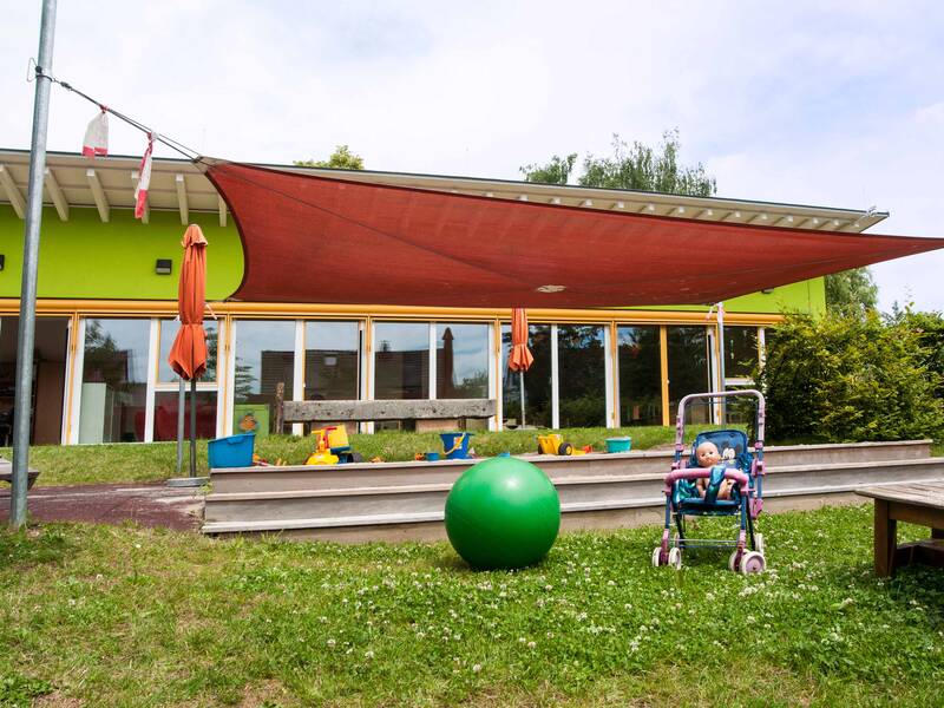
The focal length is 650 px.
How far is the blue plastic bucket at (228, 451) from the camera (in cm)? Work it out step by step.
Edges: (207, 451), (254, 451)
Physical span ≈ 36.6 cm
Span in pixels = 254 − 207 = 47 px
Depth = focal length × physical span / span in pixels = 650 × 36.6 / 47 = 506.2 cm
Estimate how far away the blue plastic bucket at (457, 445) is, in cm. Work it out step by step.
Edges: (439, 435), (471, 435)
Physical span ≈ 31.1 cm
Span in pixels = 471 − 439 = 32 px
Depth = focal length × physical span / span in pixels = 650 × 31.1 / 32 = 631.7 cm
